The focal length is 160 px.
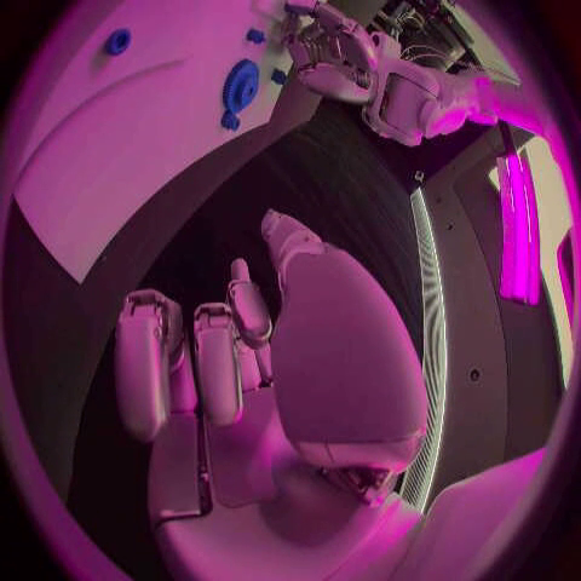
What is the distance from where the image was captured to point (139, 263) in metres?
0.186

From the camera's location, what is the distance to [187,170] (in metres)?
0.186

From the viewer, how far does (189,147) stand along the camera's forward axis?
0.499 feet

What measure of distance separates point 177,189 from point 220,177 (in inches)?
4.92

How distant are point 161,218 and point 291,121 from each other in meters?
0.468

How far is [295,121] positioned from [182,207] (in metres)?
0.487

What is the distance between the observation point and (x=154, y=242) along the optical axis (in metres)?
0.201

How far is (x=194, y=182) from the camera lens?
8.67 inches

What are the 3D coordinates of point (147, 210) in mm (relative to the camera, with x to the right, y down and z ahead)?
(-173, -80, 153)

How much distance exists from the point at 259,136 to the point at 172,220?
0.259 metres

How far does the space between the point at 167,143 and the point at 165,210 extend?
92 mm

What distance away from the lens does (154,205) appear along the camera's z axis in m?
0.162

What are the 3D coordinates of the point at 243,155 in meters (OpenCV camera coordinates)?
(-0.095, -0.247, 0.323)

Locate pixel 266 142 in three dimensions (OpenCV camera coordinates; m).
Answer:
(-0.051, -0.329, 0.386)

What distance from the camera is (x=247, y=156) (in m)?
0.342

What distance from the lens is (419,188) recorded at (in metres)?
1.866

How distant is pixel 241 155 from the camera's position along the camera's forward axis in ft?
1.026

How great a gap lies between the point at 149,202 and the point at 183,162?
0.192ft
